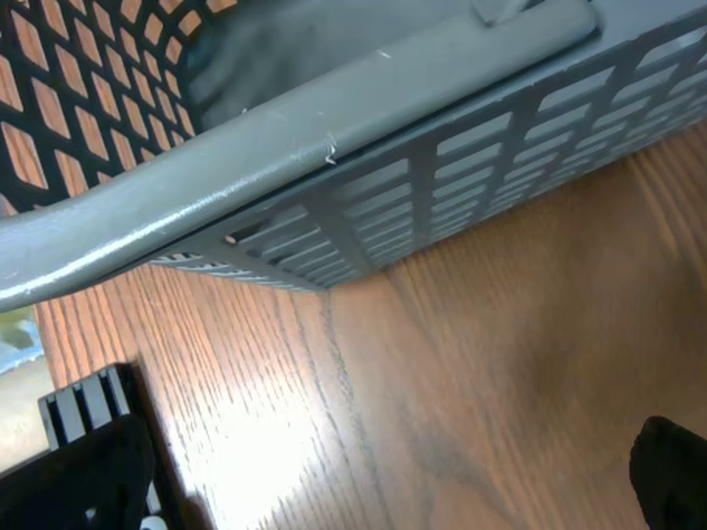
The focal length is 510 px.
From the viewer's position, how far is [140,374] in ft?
1.234

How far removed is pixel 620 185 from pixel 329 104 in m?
0.333

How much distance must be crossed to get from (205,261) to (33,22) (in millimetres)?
156

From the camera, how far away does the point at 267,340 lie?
14.51 inches

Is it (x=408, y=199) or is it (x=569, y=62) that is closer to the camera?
(x=569, y=62)

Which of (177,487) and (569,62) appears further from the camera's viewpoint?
(177,487)

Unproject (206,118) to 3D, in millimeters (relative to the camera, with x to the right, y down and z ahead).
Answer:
(-108, -109, 384)

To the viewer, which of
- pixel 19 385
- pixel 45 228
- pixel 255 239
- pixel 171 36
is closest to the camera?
pixel 45 228

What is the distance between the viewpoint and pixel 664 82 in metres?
0.188

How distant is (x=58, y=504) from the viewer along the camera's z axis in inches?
2.96

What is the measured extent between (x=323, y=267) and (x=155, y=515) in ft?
0.661

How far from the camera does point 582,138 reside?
8.64 inches

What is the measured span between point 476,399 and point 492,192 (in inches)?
6.15

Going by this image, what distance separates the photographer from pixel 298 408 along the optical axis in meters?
0.354

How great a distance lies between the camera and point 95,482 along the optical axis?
0.083 m

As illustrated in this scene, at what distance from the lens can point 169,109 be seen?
1.121 ft

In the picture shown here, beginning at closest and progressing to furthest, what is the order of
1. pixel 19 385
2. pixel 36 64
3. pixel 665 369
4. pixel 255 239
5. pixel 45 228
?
pixel 45 228
pixel 255 239
pixel 36 64
pixel 665 369
pixel 19 385

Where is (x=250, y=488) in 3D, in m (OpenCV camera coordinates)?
(-0.069, 0.153, 0.347)

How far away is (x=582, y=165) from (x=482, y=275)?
106 mm

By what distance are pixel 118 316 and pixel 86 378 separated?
49 millimetres

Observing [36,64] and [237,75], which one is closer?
[36,64]

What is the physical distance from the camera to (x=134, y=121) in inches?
11.26

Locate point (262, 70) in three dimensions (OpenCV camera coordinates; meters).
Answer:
(-0.067, -0.146, 0.384)
